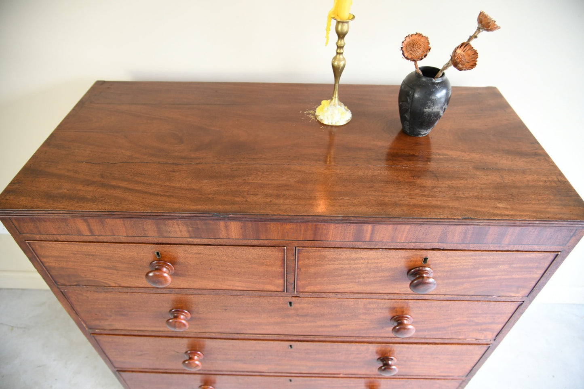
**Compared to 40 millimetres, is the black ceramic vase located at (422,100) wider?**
Yes

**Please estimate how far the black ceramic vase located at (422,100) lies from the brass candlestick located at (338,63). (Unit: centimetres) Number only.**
17.2

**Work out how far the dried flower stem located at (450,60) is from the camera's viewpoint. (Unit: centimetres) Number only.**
79.6

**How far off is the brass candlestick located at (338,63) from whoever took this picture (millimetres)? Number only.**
854

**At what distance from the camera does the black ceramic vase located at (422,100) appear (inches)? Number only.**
32.2

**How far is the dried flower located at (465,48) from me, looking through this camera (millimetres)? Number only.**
766

